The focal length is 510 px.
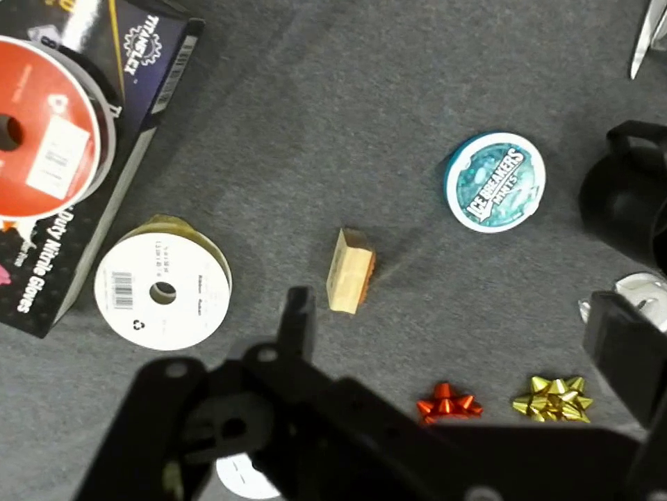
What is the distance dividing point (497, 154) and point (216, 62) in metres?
0.21

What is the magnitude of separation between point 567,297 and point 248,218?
28.6 centimetres

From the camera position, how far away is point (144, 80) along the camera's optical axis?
311 mm

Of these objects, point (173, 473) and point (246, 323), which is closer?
point (173, 473)

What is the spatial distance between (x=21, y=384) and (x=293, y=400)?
43.6cm

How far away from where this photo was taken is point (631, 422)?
0.49 metres

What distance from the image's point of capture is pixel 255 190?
396mm

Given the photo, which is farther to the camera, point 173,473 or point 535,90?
point 535,90

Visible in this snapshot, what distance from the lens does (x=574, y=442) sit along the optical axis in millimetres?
89

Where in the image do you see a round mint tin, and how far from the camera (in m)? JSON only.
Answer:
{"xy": [496, 183], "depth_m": 0.385}

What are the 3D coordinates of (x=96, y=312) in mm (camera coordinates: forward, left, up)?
(423, 190, -50)

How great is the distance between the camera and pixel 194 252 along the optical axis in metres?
0.39

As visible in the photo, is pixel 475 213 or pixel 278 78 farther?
pixel 475 213

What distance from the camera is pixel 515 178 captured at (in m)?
0.39

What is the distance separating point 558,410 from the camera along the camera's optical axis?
0.47 metres

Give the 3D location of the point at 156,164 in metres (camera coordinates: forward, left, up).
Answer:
(0.385, 0.130, 0.063)

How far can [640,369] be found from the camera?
0.419ft

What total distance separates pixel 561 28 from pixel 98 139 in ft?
1.06
